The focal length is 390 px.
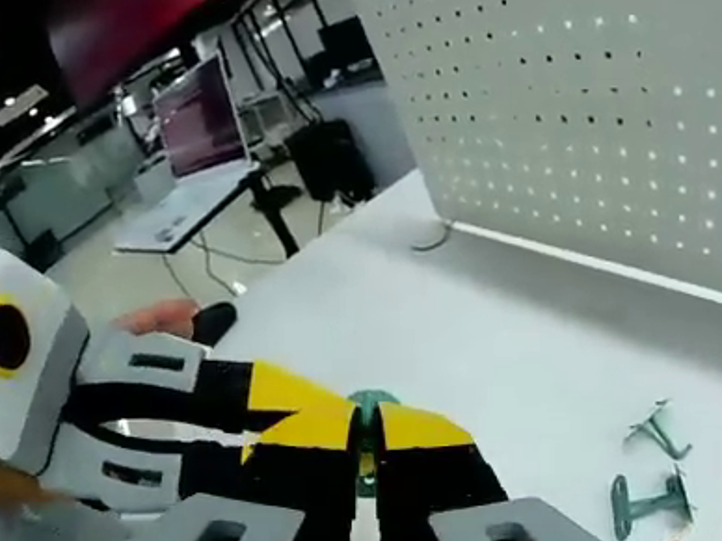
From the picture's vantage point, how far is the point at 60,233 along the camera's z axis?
447.6 centimetres

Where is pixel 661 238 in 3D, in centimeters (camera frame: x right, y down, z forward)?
(25.1, -1.8, 25.9)

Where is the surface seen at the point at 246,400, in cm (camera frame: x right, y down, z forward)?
(-4.1, 4.8, 13.3)

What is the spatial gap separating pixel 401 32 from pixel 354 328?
12.44 inches

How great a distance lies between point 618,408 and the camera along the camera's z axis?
226 mm

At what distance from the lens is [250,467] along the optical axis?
0.073m

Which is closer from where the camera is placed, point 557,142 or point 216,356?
point 557,142

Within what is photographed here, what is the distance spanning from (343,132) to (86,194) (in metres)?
4.445

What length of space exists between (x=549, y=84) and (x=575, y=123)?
0.125 ft

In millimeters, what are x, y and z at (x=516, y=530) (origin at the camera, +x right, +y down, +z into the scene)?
(26, 46, 53)

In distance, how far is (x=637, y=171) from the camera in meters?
0.245

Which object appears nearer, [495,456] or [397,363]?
[495,456]

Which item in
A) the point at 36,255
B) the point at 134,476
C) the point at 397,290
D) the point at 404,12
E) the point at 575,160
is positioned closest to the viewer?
the point at 134,476

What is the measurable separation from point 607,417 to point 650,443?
0.040 metres

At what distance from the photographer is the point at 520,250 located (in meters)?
0.410

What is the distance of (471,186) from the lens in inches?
16.56

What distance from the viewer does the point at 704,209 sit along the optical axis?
209 mm

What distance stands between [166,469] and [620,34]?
0.338 meters

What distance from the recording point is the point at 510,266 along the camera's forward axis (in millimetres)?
397

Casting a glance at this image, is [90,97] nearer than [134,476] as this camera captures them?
No

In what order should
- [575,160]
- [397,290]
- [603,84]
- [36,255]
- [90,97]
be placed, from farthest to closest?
1. [36,255]
2. [90,97]
3. [397,290]
4. [575,160]
5. [603,84]

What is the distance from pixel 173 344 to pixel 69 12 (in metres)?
0.906

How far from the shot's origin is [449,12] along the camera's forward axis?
28.5cm
